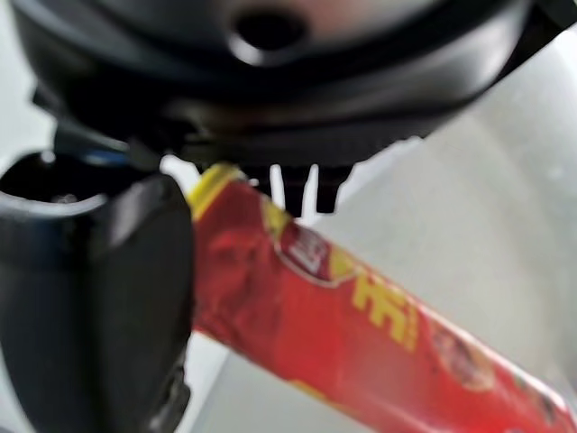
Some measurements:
I need to know: is pixel (0, 256) nearer the camera than pixel (254, 182) is? Return a boolean.
Answer: true
I need to know: is pixel (205, 251) nearer the camera than pixel (332, 17) is? Return a boolean.
Answer: false
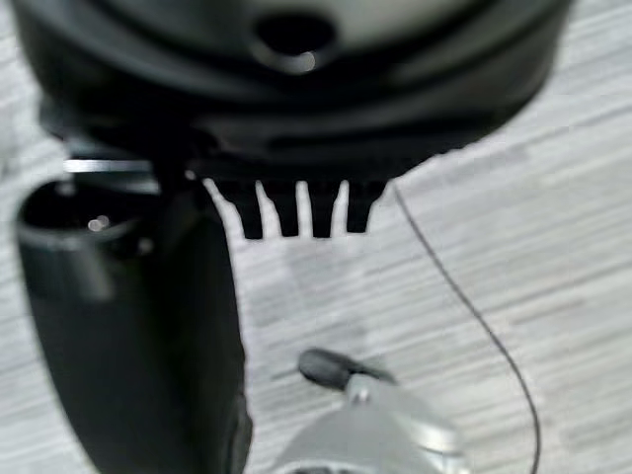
I need to know: is pixel (434, 208) nearer the camera than pixel (27, 143) is? Return a boolean.
Answer: true
I need to know: is pixel (23, 270) nearer the camera than pixel (496, 390) is? Return a boolean.
Answer: true
